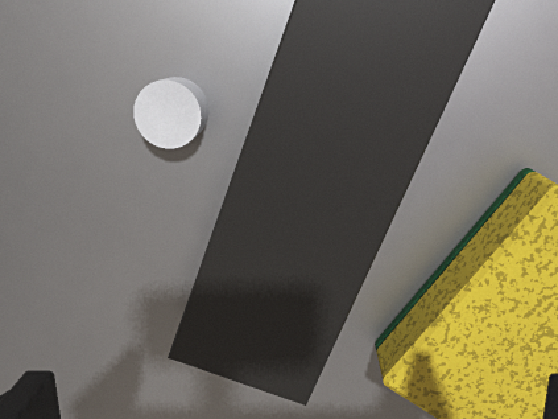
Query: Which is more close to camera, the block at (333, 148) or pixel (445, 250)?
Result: The nearer one is the block at (333, 148).
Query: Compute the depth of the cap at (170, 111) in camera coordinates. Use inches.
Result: Roughly 8.1 inches from the viewpoint.
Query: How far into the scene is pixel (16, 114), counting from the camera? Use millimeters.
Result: 228 millimeters or so.
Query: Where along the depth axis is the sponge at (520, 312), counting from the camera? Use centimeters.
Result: The camera is 20.7 centimeters from the sponge at (520, 312).
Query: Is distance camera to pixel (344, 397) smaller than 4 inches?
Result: No
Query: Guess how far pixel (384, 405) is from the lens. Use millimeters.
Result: I'd estimate 257 millimeters.
